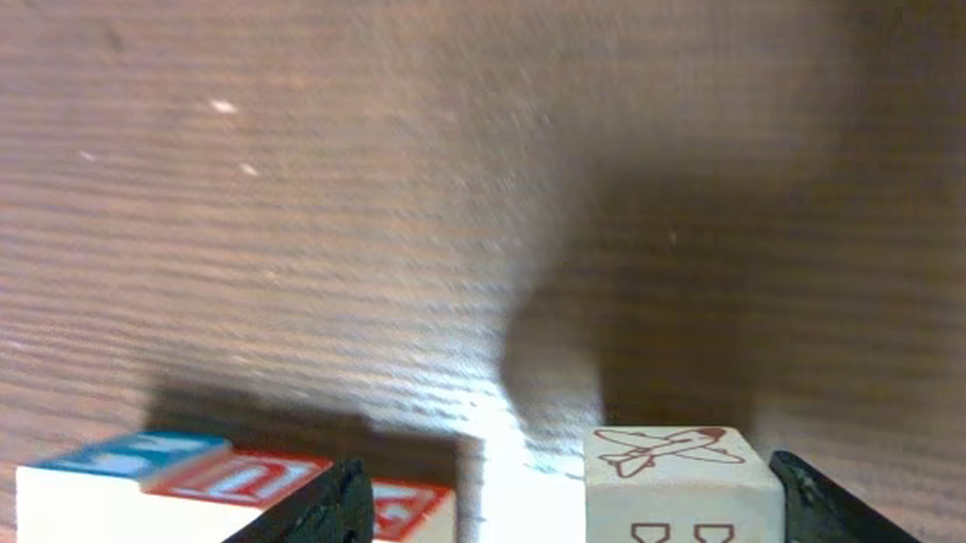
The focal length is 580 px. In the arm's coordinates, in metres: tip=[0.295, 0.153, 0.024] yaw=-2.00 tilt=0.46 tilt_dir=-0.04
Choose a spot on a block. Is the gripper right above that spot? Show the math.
Block: at (687, 529)
Where the gripper would land: (586, 446)
Gap right in the image ≈ 0.021 m
Gap up in the image ≈ 0.000 m
Image right, in the arm's axes = (cos(yaw), sin(yaw)) = (cos(-2.00), sin(-2.00)) = (-0.416, -0.909)
Image up, in the arm's axes = (-sin(yaw), cos(yaw)) = (0.909, -0.416)
Move = gap right * image right + gap up * image up = 0.021 * (-0.416, -0.909) + 0.000 * (0.909, -0.416) = (-0.009, -0.019) m
Target = tip + move = (0.295, 0.153) + (-0.009, -0.019) = (0.286, 0.134) m
Length of the move = sqrt((-0.009)^2 + (-0.019)^2) = 0.021 m
Lined up (within 0.02 m)? 0.021 >= 0.02, so no
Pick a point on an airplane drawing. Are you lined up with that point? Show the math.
Airplane drawing: at (687, 444)
Where the gripper would land: (586, 446)
Gap right in the image ≈ 0.021 m
Gap up in the image ≈ 0.006 m
Image right, in the arm's axes = (cos(yaw), sin(yaw)) = (cos(-2.00), sin(-2.00)) = (-0.416, -0.909)
Image up, in the arm's axes = (-sin(yaw), cos(yaw)) = (0.909, -0.416)
Move = gap right * image right + gap up * image up = 0.021 * (-0.416, -0.909) + 0.006 * (0.909, -0.416) = (-0.003, -0.022) m
Target = tip + move = (0.295, 0.153) + (-0.003, -0.022) = (0.292, 0.131) m
Length of the move = sqrt((-0.003)^2 + (-0.022)^2) = 0.022 m
Lined up (within 0.02 m)? 0.022 >= 0.02, so no
